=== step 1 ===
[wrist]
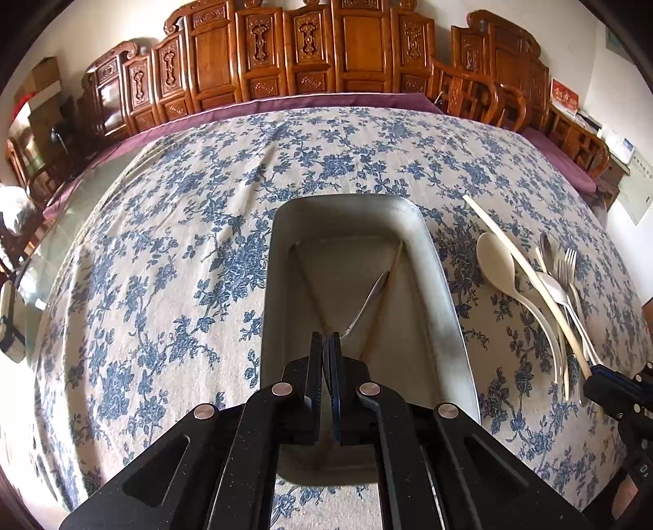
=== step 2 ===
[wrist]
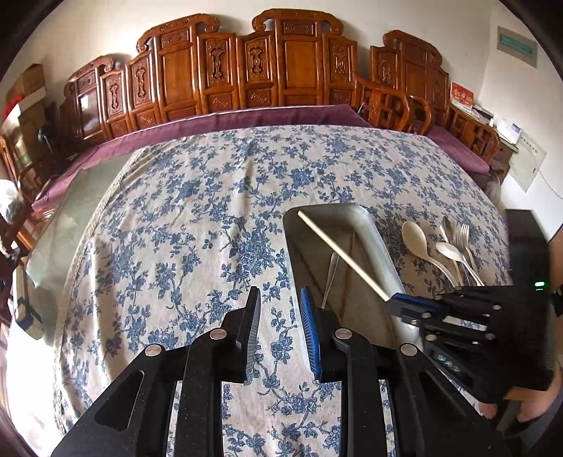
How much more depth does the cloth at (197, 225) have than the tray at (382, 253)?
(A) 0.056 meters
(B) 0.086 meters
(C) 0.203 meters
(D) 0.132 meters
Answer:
B
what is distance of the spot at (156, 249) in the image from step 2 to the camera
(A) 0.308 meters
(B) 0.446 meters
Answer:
A
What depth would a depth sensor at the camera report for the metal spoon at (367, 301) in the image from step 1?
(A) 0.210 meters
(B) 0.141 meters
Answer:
A
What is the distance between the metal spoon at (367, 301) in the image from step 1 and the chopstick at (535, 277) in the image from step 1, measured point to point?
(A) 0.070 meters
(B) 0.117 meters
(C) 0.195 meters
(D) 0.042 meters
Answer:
C
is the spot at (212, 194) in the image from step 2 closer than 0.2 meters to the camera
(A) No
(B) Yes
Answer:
A
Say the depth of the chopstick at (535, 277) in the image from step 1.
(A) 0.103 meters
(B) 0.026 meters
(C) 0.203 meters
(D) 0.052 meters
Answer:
C
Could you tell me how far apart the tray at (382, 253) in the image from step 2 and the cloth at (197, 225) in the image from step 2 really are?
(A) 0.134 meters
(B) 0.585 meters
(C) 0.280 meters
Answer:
C
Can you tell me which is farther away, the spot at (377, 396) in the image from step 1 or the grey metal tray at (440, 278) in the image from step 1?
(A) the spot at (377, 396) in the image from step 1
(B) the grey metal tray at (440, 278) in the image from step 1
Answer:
B
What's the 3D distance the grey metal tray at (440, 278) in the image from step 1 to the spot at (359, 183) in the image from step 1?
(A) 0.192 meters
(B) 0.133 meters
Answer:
A
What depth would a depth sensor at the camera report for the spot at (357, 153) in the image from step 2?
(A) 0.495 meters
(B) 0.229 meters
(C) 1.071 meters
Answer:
A
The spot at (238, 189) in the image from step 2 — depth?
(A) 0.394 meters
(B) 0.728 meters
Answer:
A
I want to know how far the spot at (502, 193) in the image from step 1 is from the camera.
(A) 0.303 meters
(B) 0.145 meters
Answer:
A
